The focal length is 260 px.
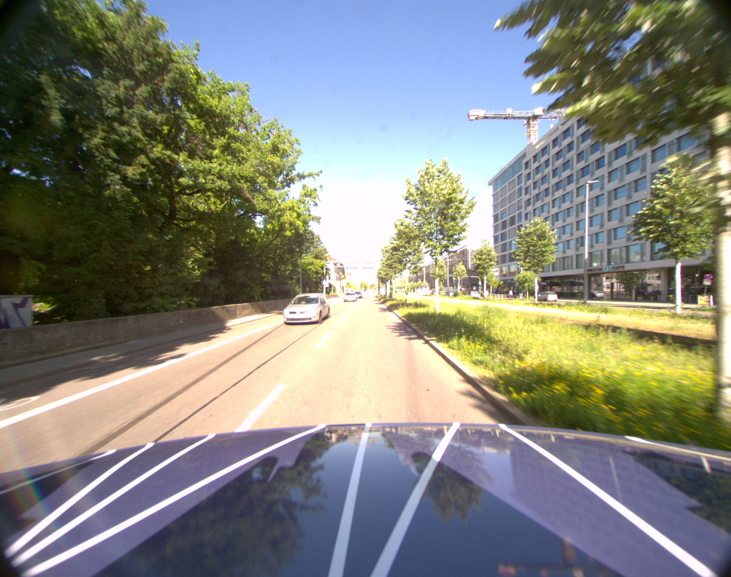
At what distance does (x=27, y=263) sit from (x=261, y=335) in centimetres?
623

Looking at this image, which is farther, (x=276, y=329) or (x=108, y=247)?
(x=276, y=329)

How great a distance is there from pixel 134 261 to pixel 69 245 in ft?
4.80

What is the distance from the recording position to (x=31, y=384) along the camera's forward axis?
5.05 m

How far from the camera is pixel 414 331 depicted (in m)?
9.23

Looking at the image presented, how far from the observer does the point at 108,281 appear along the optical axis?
333 inches

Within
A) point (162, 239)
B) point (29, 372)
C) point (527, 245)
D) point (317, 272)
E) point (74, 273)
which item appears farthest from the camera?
point (317, 272)

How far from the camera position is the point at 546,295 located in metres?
40.2

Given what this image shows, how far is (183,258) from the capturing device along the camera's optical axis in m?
11.6

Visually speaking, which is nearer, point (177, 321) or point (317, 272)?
point (177, 321)

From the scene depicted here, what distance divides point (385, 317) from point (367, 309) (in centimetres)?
656

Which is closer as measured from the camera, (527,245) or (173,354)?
(173,354)

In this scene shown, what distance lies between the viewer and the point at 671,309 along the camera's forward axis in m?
5.73

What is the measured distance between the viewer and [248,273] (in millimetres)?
17574

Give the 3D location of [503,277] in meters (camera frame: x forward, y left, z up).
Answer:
(71.48, -38.03, 2.88)

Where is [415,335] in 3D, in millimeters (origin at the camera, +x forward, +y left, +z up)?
(8842, -1697, -1623)

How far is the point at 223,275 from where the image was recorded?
658 inches

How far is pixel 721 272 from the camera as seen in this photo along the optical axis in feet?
6.96

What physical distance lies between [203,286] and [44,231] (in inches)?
250

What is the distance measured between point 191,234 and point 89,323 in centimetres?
613

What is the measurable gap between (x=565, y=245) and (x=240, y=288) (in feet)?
175

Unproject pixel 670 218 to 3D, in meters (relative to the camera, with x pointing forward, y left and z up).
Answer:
(11.57, -13.68, 3.15)

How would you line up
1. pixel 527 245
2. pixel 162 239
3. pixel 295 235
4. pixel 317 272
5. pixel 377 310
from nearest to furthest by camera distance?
pixel 162 239 < pixel 377 310 < pixel 527 245 < pixel 295 235 < pixel 317 272
